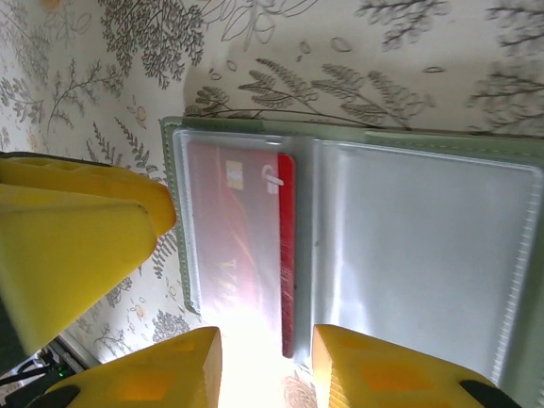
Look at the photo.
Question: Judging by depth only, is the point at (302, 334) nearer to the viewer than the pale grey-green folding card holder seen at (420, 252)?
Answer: no

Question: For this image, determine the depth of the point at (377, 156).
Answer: approx. 10.9 cm

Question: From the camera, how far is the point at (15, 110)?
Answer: approx. 31.3 cm

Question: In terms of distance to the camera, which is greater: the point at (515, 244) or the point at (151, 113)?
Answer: the point at (151, 113)

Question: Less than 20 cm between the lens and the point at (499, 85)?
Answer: yes

